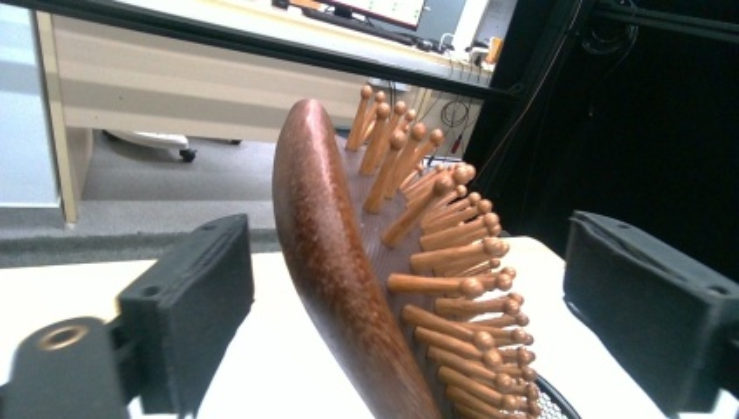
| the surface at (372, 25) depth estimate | 153 centimetres. |
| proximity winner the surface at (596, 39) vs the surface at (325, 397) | The surface at (325, 397). |
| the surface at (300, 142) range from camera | 7 centimetres. |
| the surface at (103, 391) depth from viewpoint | 5 centimetres. |
